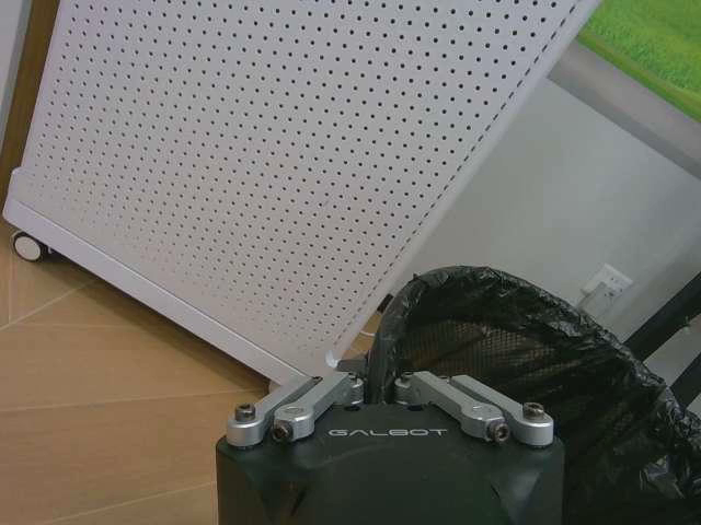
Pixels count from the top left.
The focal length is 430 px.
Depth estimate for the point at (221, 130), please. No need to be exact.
55 cm
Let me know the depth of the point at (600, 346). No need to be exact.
27 cm
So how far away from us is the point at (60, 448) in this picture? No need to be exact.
50 cm
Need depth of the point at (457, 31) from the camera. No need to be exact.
47 cm
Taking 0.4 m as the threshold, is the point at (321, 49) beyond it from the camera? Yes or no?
yes
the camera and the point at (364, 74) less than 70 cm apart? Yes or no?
yes
